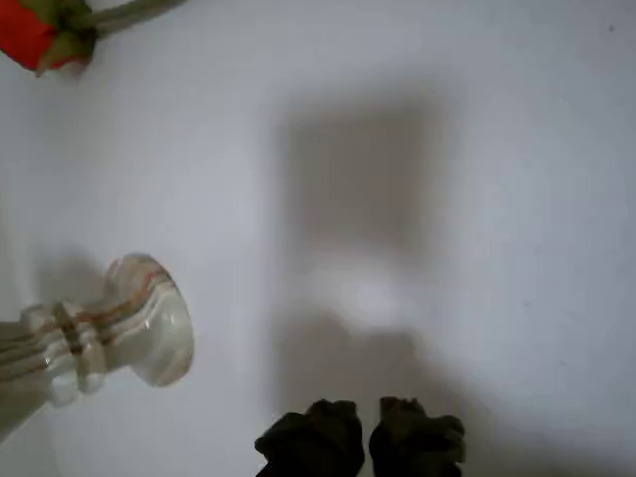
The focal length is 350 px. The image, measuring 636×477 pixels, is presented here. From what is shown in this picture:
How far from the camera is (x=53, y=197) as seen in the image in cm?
20.8

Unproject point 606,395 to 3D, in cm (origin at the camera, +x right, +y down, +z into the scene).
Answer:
(5.9, 3.2, 7.4)

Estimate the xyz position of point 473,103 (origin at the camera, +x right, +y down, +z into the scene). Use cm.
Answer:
(3.1, -2.7, 7.7)

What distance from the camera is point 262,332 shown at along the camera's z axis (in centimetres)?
12.7

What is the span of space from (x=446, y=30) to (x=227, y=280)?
3.94 inches

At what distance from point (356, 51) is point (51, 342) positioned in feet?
0.451

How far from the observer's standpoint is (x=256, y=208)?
11.7 centimetres

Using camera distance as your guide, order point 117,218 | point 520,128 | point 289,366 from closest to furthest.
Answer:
point 520,128 < point 289,366 < point 117,218

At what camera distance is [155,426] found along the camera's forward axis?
0.648ft

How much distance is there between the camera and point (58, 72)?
17.4cm

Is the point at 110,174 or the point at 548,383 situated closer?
the point at 548,383

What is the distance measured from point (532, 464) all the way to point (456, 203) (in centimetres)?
6.5

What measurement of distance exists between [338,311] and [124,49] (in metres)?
0.129

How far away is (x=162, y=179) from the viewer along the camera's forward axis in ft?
0.465

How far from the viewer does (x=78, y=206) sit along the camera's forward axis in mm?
191

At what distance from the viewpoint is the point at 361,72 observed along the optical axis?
0.088 m

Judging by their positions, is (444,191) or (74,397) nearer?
(444,191)

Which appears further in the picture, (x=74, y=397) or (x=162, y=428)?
(x=162, y=428)

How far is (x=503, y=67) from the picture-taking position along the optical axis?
7.3 centimetres

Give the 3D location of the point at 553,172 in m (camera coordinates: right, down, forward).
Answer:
(0.045, -0.012, 0.072)

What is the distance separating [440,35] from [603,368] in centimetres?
7.5

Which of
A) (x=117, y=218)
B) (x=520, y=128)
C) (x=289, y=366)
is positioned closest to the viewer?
(x=520, y=128)

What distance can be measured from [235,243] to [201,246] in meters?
0.020
